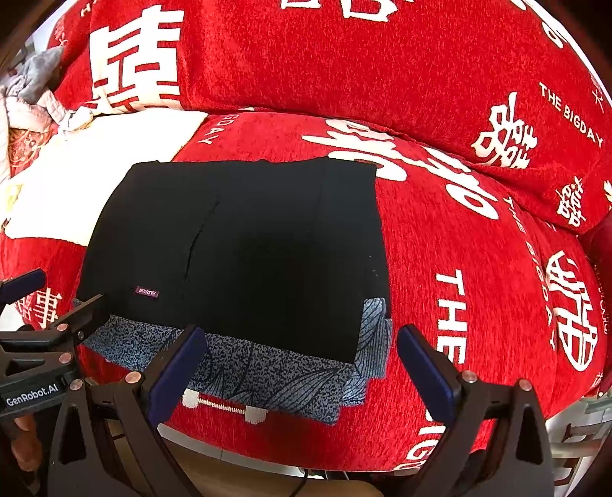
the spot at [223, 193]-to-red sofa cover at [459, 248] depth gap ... 7.0 cm
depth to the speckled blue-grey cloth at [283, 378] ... 12.5 cm
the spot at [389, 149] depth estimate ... 35.5 cm
